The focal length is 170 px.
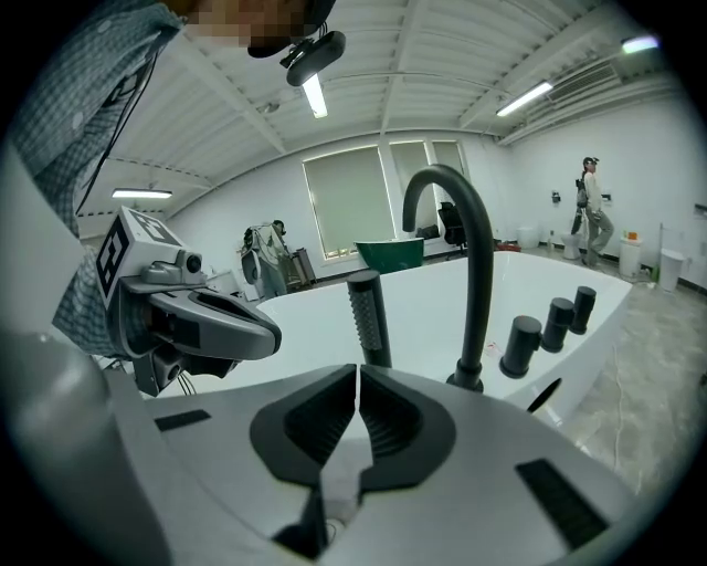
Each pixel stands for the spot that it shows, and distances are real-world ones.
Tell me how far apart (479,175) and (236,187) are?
5513 millimetres

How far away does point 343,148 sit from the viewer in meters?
2.84

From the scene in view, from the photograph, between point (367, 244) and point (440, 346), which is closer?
point (440, 346)

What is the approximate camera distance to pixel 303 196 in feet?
10.17

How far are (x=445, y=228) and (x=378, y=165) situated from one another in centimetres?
188.1

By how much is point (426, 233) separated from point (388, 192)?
1.19 m

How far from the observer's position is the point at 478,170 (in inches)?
113.43

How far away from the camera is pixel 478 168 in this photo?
2.86 metres

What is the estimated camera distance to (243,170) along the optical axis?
2676mm

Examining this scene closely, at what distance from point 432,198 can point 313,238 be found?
271.0 cm

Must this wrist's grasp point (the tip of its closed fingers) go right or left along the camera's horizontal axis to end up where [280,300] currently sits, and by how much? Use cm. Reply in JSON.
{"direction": "left", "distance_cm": 42.4}

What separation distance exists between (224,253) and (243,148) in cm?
234.3

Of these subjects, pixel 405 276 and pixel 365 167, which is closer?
pixel 405 276

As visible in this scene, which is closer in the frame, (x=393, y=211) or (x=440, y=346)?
(x=440, y=346)

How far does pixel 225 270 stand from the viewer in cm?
332.9

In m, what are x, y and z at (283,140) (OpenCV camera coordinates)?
(-1.387, -2.684, 2.437)

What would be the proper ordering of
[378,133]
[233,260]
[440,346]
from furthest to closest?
[233,260]
[378,133]
[440,346]

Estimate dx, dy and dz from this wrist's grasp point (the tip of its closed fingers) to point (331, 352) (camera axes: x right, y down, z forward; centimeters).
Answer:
(-12.0, 31.1, 71.5)

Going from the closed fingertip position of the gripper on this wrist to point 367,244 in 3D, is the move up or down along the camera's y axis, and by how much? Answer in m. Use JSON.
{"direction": "up", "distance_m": 0.695}

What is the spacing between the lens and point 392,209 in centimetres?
327.3

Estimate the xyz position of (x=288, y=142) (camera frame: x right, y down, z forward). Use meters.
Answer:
(-1.302, -2.704, 2.508)

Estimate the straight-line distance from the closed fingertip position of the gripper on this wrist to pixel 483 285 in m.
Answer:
0.15

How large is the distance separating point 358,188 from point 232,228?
294.4cm

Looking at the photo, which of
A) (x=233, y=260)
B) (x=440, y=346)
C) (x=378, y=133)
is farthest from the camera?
(x=233, y=260)

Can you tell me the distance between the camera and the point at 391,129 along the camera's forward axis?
2555mm

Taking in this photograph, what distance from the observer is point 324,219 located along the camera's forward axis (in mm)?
3306

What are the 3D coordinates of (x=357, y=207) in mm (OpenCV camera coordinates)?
(20, -1553, 3265)
